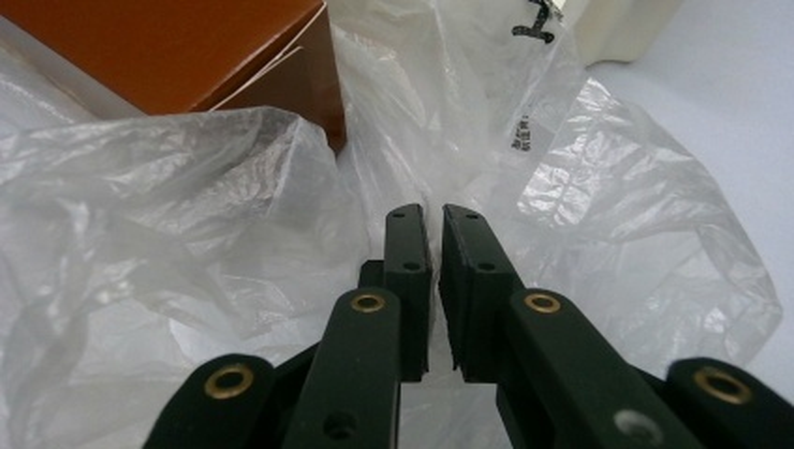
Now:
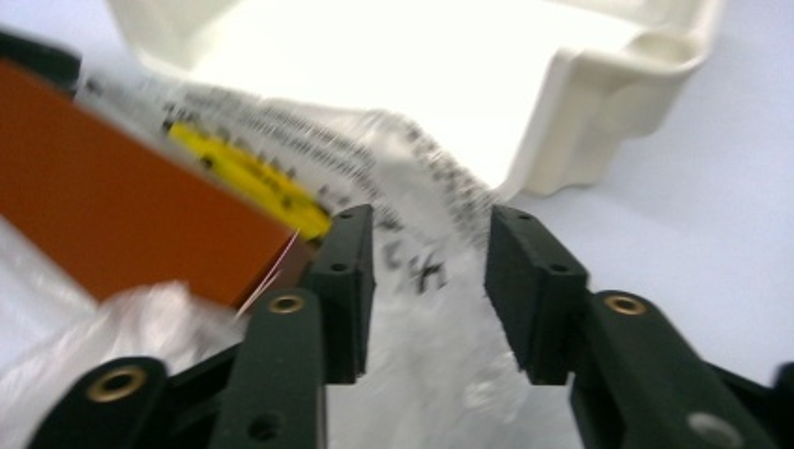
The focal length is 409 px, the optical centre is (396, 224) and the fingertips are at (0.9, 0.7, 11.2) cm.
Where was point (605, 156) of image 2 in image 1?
[653, 31]
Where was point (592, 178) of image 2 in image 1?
[635, 55]
